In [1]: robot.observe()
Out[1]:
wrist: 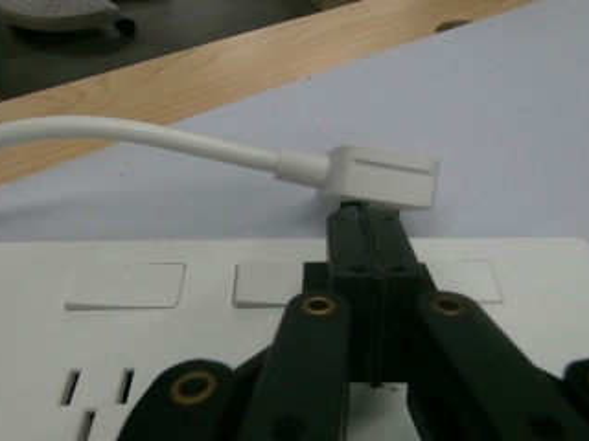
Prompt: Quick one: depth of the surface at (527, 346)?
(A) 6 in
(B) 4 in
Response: B

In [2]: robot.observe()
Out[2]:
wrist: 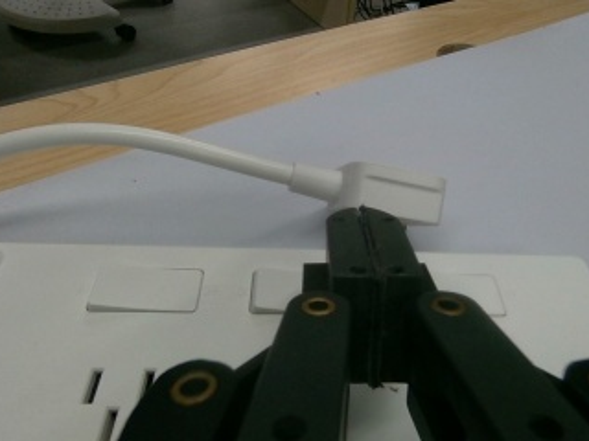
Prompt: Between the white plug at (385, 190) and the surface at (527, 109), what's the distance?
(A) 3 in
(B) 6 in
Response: B

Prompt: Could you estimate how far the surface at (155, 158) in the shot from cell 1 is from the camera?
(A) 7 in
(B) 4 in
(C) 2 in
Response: A

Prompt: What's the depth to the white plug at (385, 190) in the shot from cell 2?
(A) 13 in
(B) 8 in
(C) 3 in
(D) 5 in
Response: D

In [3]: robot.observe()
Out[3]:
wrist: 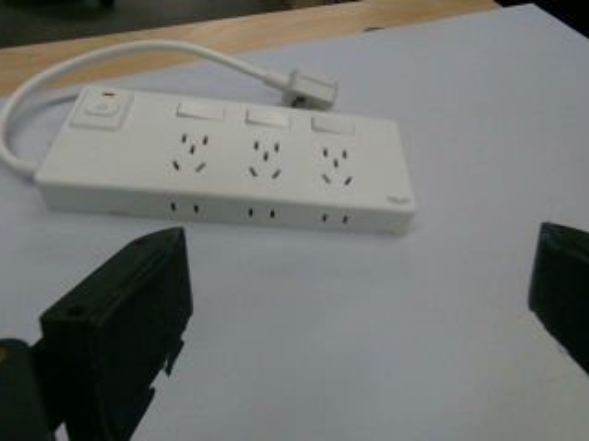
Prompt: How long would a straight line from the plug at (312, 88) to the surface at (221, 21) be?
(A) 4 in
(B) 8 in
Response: B

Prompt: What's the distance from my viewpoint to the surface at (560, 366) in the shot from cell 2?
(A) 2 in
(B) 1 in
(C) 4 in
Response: C

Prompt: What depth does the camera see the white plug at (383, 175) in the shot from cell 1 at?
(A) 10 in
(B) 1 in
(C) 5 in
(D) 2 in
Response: C

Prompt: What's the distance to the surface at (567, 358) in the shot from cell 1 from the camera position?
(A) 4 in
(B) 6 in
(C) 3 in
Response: A

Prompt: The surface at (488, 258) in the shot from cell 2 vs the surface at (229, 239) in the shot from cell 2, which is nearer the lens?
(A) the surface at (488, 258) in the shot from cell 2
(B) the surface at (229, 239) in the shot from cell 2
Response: A

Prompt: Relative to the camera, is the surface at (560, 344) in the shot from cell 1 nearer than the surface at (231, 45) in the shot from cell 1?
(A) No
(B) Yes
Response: B

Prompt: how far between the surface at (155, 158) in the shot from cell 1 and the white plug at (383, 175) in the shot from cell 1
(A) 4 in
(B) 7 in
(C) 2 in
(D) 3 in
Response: A

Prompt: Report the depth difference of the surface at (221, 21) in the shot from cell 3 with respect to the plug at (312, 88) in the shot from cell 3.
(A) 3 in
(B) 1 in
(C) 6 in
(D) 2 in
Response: C

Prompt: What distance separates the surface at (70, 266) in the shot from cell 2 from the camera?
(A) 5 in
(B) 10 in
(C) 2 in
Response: A

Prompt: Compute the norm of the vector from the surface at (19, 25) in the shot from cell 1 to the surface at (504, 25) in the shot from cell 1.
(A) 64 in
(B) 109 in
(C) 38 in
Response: A

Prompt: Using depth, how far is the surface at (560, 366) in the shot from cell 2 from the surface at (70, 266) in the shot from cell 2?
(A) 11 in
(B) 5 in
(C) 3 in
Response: B

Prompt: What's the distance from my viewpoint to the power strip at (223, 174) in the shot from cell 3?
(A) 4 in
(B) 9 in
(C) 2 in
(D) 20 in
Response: B

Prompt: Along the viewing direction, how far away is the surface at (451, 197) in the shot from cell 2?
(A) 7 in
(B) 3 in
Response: A

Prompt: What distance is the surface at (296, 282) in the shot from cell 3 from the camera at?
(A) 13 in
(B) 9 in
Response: B

